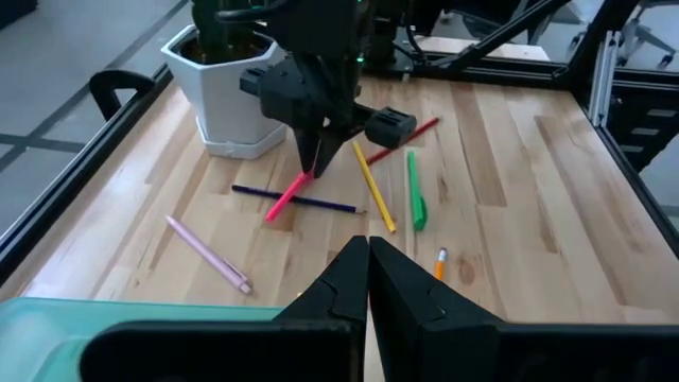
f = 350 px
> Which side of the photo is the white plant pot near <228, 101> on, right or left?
left
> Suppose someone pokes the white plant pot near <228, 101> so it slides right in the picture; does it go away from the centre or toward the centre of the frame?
toward the centre
